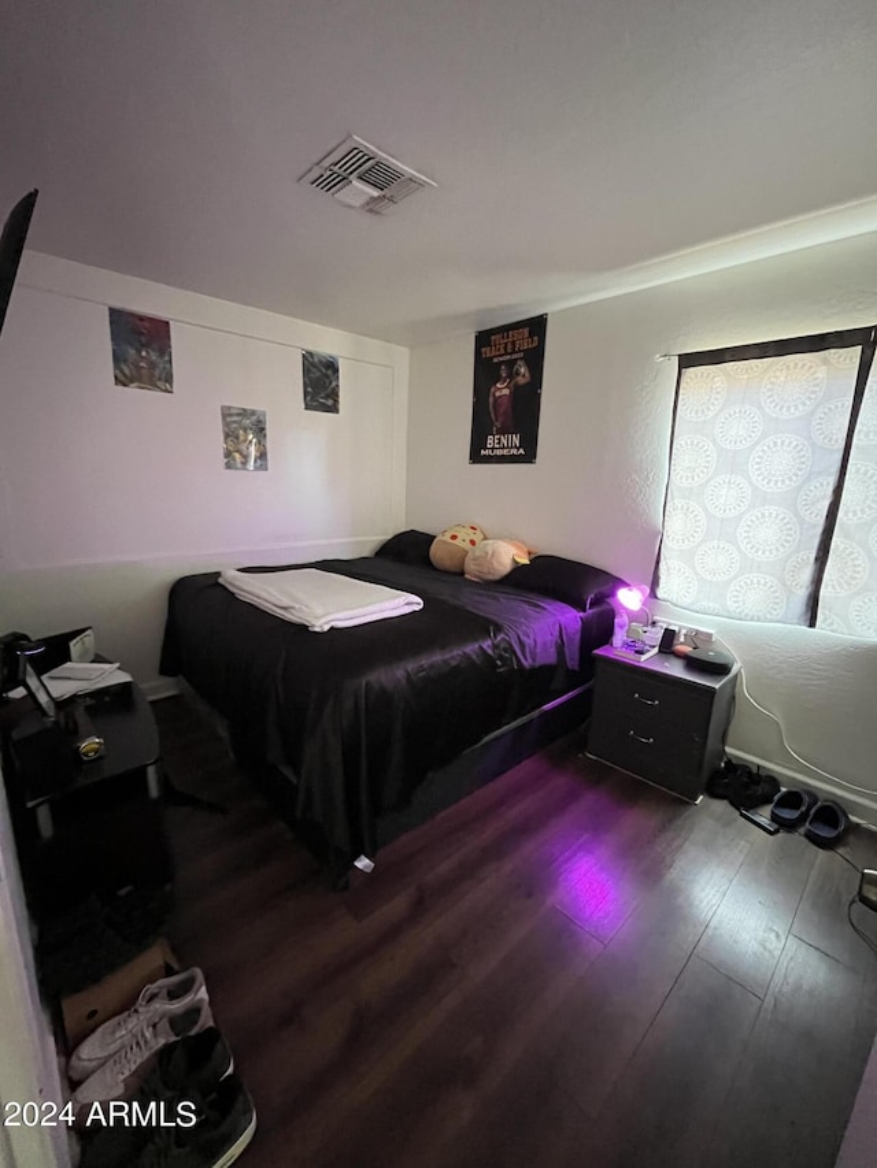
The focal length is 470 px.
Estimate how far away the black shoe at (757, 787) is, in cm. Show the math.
Opposite edges: (735, 775), (778, 793)
Physical size across the view ≈ 21.2 cm
Size in the image = √((778 - 735)² + (793 - 775)²) = 47 px
Distance from the camera = focal length · physical size / size in the image = 470 · 21.2 / 47 = 212.0 cm
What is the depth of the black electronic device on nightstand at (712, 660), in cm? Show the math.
Opposite edges: (687, 653), (733, 668)
Physical size across the view ≈ 22.2 cm
Size in the image = √((733 - 687)² + (668 - 653)²) = 48 px
Distance from the camera = focal length · physical size / size in the image = 470 · 22.2 / 48 = 217.4 cm
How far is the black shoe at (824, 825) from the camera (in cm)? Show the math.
Opposite edges: (838, 803), (816, 847)
Physical size across the view ≈ 20.0 cm
Size in the image = √((838 - 816)² + (847 - 803)²) = 49 px
Distance from the camera = focal length · physical size / size in the image = 470 · 20.0 / 49 = 191.8 cm
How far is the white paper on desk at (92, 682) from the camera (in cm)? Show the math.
Opposite edges: (46, 687), (120, 667)
Physical size across the view ≈ 28.4 cm
Size in the image = √((120 - 46)² + (687 - 667)²) = 77 px
Distance from the camera = focal length · physical size / size in the image = 470 · 28.4 / 77 = 173.4 cm
